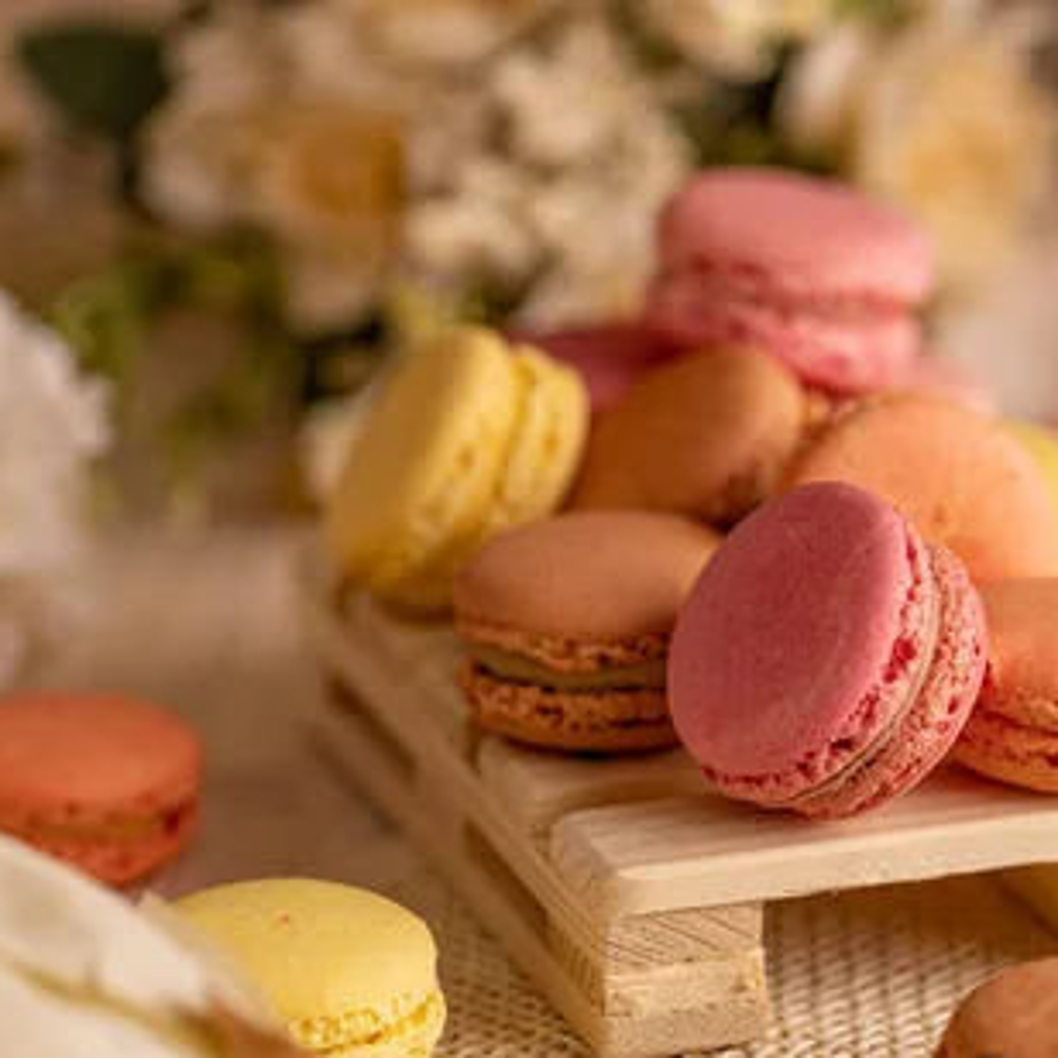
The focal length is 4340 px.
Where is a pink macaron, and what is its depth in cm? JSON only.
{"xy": [826, 654], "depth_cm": 56.7}
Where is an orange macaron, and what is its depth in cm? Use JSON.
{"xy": [70, 778], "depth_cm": 63.1}
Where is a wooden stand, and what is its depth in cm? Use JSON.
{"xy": [716, 863], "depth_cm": 57.9}
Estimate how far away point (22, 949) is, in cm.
51.2
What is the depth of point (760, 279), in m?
0.658
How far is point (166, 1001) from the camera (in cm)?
51.3
